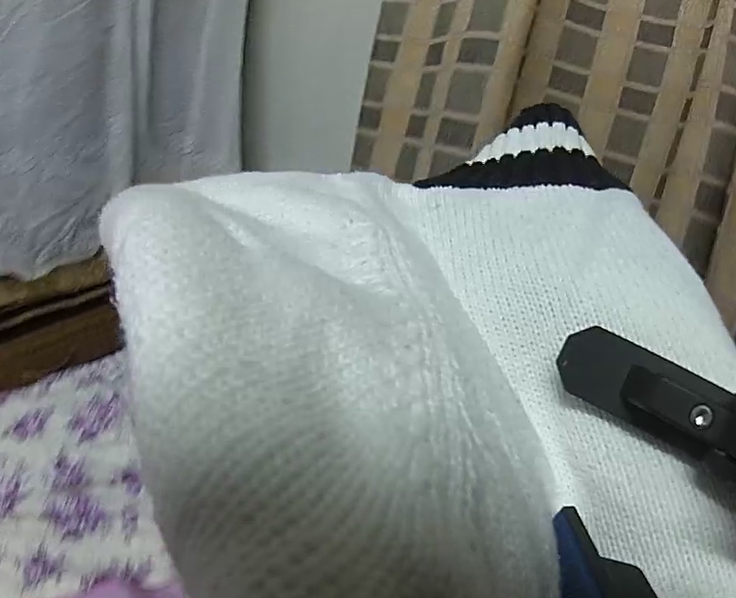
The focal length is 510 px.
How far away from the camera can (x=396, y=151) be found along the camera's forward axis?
0.58 meters

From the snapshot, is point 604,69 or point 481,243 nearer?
point 481,243

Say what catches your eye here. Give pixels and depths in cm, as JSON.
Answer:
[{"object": "white sock", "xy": [349, 380], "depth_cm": 8.3}]

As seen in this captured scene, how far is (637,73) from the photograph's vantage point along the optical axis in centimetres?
46.1

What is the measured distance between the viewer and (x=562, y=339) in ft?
0.43

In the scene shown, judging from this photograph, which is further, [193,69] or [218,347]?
[193,69]

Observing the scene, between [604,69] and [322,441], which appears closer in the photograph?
[322,441]

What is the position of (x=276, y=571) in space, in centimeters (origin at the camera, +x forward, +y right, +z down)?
(5.9, -1.3, 3.5)

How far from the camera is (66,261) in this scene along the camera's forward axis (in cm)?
62.1

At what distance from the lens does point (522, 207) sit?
16.7 cm

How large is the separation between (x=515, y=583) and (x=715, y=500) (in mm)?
69

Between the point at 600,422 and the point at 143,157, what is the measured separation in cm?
74.5

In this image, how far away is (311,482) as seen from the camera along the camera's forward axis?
0.222 feet

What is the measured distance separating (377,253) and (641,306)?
0.08 meters

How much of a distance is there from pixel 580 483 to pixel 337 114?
0.75 meters

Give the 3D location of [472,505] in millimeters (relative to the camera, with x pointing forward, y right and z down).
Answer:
(79, 17, 34)

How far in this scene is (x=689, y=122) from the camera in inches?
14.58

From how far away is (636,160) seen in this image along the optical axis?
0.48m
